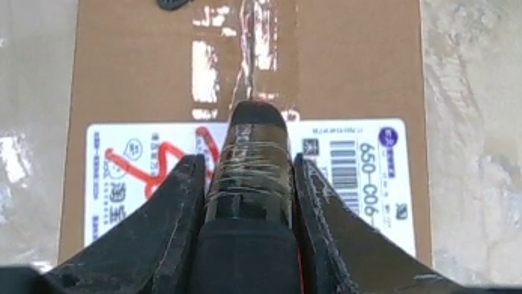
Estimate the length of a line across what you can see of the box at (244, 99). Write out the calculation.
Physical span: about 14.3 cm
Edge pixels: (71, 99), (424, 100)
Span in pixels = sqrt((424 - 71)^2 + (100 - 99)^2) = 353 px
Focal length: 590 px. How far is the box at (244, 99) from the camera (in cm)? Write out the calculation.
Depth = focal length * physical span / span in pixels = 590 * 14.3 / 353 = 23.9 cm
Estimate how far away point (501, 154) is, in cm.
34.7
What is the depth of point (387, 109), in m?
0.244
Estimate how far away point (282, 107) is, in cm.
23.9
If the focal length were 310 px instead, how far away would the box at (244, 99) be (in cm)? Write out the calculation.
Depth = focal length * physical span / span in pixels = 310 * 14.3 / 353 = 12.6 cm
